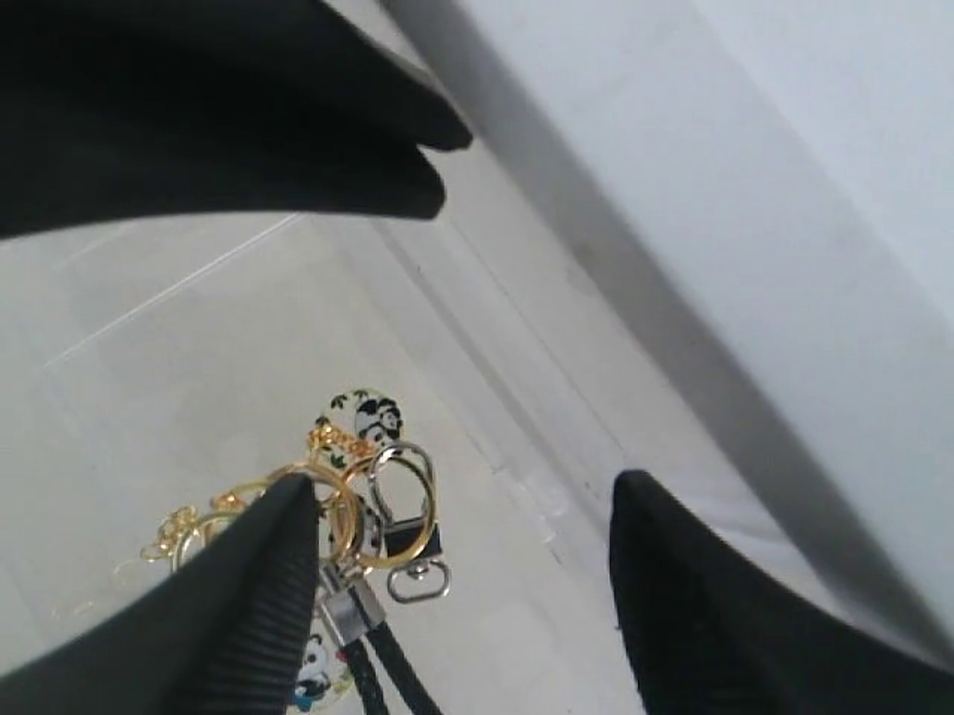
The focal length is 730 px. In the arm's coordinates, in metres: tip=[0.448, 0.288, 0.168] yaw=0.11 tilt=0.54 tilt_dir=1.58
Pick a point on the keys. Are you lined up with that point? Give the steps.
Keys: at (351, 508)
Going straight down, the gripper lands at: (446, 496)
Gap right in the image ≈ -0.027 m
Gap up in the image ≈ -0.004 m
Image right, in the arm's axes = (cos(yaw), sin(yaw)) = (cos(0.11), sin(0.11)) = (0.994, 0.110)
Image up, in the arm's axes = (-sin(yaw), cos(yaw)) = (-0.110, 0.994)
Move = gap right · image right + gap up · image up = -0.027 · (0.994, 0.110) + (-0.004) · (-0.110, 0.994) = (-0.026, -0.007) m
Goal = tip + move = (0.448, 0.288) + (-0.026, -0.007) = (0.422, 0.281) m
Distance to move = √((-0.026)² + (-0.007)²) = 0.027 m
Lined up (within 0.02 m)? 0.027 ≥ 0.02, so no
